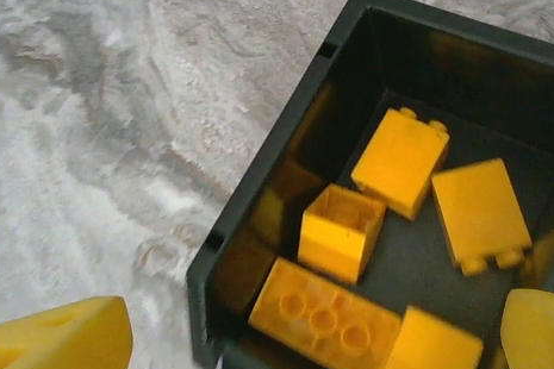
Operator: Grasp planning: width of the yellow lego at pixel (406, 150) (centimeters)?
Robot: 3 centimeters
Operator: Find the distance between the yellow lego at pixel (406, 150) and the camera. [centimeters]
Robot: 22 centimeters
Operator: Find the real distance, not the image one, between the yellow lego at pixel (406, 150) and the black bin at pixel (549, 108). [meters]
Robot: 0.06 meters
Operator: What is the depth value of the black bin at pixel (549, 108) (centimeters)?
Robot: 19 centimeters
